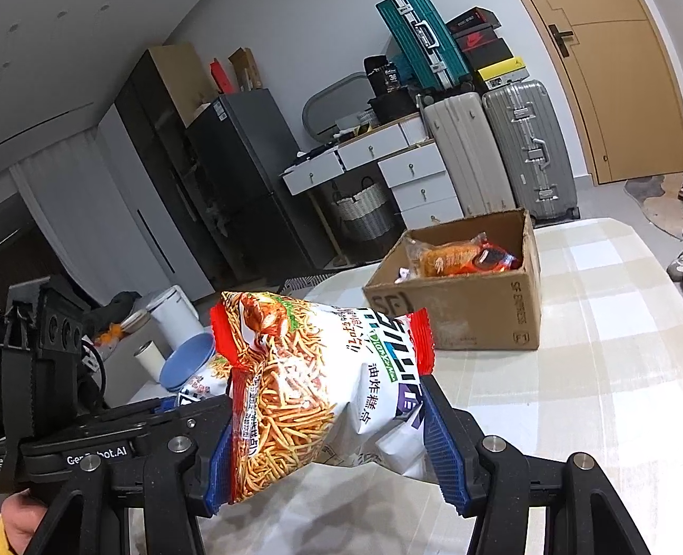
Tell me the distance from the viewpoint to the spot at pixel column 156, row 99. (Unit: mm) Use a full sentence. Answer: From the viewpoint of this photo, the spot at pixel column 156, row 99 is 2305 millimetres away.
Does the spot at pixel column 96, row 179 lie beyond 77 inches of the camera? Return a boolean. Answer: True
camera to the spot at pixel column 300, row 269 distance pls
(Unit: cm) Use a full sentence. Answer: The camera is separated from the spot at pixel column 300, row 269 by 255.3 centimetres.
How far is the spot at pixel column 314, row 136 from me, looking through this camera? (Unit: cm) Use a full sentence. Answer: Along the camera's viewing axis, the spot at pixel column 314, row 136 is 236.6 centimetres out.
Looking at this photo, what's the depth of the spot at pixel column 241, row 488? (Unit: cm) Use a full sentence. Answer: The distance between the lens and the spot at pixel column 241, row 488 is 8.0 centimetres.
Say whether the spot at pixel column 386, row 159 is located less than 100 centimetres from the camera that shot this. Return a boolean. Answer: False
